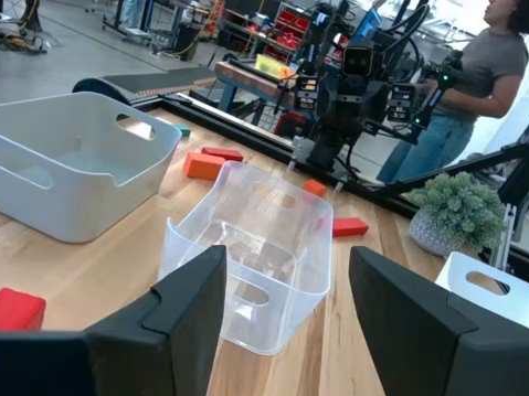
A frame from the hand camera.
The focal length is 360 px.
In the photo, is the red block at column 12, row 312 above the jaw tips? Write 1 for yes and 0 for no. 0
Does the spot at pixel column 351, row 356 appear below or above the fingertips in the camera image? below
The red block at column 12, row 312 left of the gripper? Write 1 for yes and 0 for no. 1
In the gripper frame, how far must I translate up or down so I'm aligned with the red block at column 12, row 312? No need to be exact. 9 centimetres down
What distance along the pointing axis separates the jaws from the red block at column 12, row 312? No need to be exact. 9 centimetres
